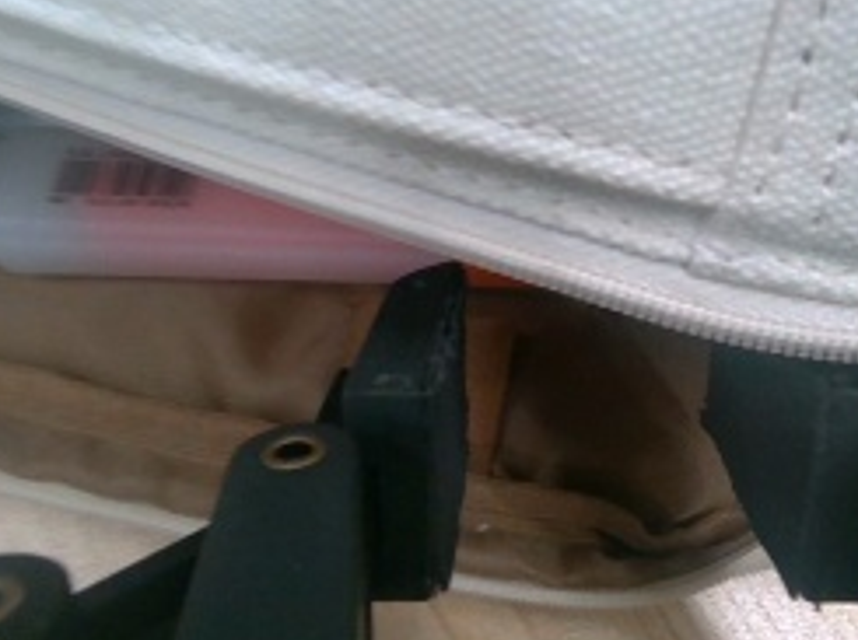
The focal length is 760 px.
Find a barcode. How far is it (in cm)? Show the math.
Pixel: (106, 176)
Edges: (57, 178), (194, 178)
Size in the image = 194 - 57 = 137 px
Real size ~ 2.3 cm
Distance from the camera = focal length * real size / size in the image = 760 * 2.3 / 137 = 12.8 cm
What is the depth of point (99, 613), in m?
0.059
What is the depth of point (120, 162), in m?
0.125
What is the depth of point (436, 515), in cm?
7.5
